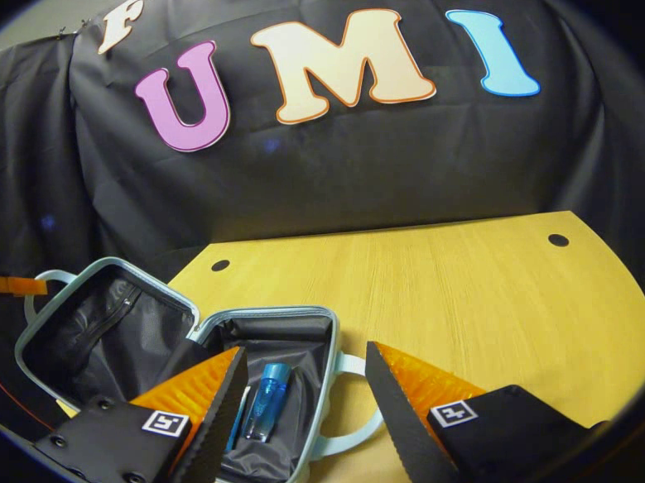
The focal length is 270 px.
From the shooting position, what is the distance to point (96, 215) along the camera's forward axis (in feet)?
2.22

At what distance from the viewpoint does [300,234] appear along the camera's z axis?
71.1 centimetres

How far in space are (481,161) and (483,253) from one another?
26.5cm

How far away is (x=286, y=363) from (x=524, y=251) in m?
0.55

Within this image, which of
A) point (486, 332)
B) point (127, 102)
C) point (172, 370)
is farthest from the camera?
point (127, 102)

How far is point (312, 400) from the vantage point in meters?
0.29

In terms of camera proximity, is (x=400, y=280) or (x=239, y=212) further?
(x=239, y=212)

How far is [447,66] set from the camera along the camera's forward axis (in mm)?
452

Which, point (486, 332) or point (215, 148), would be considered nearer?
point (486, 332)

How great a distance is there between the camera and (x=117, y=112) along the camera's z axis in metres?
0.53

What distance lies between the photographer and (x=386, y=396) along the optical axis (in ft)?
0.34

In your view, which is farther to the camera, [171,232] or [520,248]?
[171,232]

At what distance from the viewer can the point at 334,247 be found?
0.64 metres

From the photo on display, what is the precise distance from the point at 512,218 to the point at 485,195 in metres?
0.12

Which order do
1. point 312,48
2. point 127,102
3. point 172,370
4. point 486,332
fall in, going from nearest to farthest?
point 172,370 → point 486,332 → point 312,48 → point 127,102

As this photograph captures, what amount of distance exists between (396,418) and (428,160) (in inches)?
24.36

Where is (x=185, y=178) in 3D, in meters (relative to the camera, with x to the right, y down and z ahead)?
(-0.379, -0.201, 0.645)

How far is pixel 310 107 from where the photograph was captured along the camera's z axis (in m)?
0.53

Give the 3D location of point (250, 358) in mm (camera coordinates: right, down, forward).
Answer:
(-109, 210, 367)

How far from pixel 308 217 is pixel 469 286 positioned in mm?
429

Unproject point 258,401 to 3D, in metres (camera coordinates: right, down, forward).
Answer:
(-0.080, 0.246, 0.289)

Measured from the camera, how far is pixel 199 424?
6.9 cm

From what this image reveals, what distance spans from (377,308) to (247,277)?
31.2 centimetres
